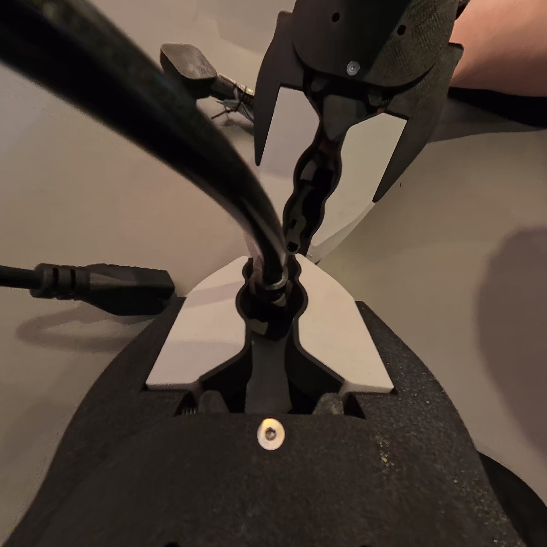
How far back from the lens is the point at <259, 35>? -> 24.2cm
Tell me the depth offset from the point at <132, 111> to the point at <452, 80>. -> 16.2cm
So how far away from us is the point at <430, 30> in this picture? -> 10.1cm
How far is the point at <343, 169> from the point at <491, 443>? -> 21.2cm
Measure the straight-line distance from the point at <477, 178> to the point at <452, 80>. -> 8.8cm
